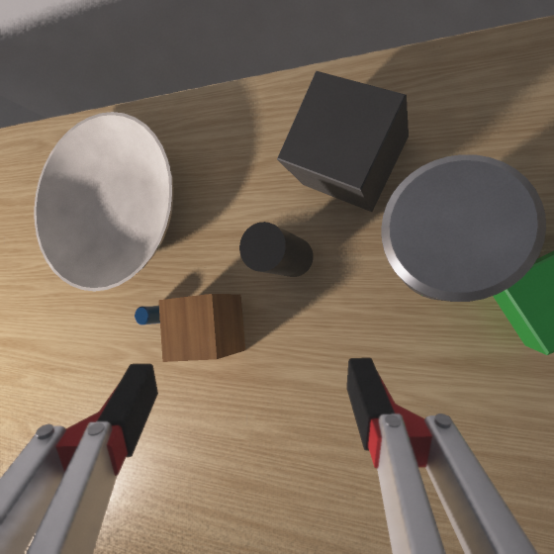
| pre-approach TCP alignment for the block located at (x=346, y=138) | Right: 5.7cm, up: 8.2cm |
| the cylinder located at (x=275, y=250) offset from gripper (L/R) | Right: 1.1cm |
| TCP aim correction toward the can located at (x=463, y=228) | Right: 9.1cm, up: 5.0cm |
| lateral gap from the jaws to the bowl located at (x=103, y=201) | Left: 17.1cm |
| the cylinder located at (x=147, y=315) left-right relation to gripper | Left |
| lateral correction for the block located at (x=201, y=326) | Left: 4.7cm |
